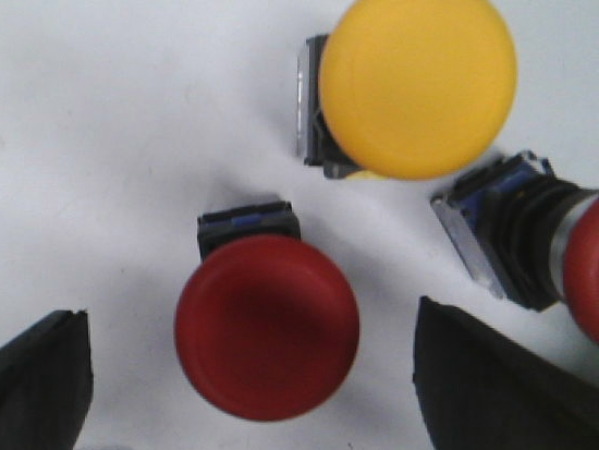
Query: Does the width of the red button near (268,315) exceed 7 centimeters? Reply YES or NO.
Result: NO
